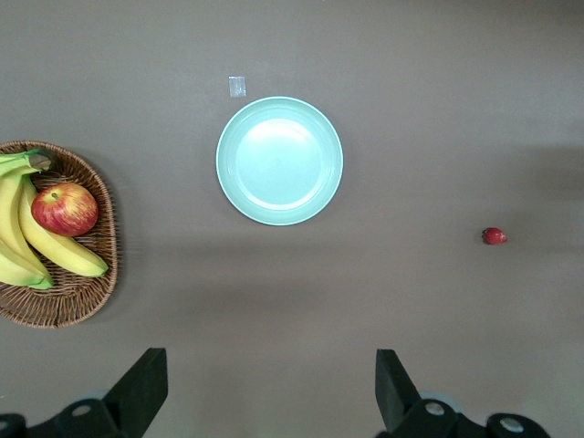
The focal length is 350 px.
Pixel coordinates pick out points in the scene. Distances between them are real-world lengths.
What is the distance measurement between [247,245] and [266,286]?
0.259ft

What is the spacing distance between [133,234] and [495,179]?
0.626 metres

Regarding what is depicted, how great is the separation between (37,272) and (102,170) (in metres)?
0.170

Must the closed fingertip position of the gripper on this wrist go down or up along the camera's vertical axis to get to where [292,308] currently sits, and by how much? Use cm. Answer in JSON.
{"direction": "down", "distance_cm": 8.7}

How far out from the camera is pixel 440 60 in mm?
581

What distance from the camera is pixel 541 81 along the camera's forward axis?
0.611 metres

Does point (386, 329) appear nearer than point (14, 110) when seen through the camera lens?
No

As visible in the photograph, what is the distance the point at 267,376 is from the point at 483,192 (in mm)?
507

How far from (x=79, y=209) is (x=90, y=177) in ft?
0.177

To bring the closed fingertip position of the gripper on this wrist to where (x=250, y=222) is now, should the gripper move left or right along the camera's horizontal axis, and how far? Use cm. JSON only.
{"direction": "left", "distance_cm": 6.3}

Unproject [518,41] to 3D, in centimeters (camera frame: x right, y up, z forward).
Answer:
(37.9, 30.7, 59.3)

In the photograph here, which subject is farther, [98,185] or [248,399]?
[248,399]

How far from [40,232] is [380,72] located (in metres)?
0.563

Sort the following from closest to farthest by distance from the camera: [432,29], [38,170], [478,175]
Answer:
1. [38,170]
2. [432,29]
3. [478,175]

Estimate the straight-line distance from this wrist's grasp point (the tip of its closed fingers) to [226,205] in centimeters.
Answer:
43.0

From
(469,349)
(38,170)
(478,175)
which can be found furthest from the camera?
(469,349)

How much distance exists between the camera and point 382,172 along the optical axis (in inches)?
23.58

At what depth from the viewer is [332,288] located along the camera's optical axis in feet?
2.036

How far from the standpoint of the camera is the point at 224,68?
53.8cm

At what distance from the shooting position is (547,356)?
0.709 metres

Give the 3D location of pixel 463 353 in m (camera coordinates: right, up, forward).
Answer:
(0.325, -0.253, 0.679)

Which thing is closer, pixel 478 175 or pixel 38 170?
pixel 38 170

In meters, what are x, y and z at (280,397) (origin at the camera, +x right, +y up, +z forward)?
(-0.026, -0.318, 0.641)

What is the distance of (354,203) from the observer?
0.601 meters

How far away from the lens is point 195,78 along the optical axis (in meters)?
0.535

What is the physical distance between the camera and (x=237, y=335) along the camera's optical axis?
61.1 centimetres

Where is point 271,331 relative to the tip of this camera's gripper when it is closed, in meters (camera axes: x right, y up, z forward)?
(-0.031, -0.128, 0.454)
